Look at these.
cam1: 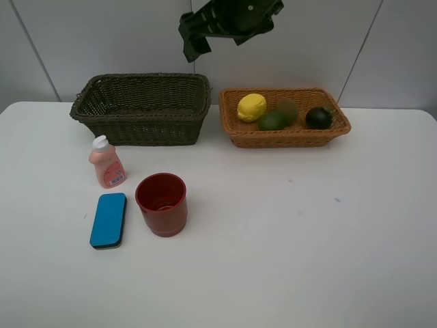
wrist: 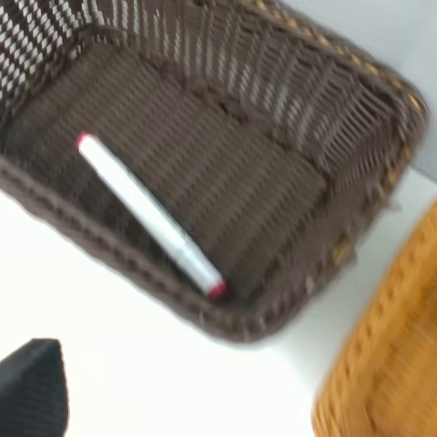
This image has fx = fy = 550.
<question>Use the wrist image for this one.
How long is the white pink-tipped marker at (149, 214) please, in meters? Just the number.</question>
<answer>0.164</answer>
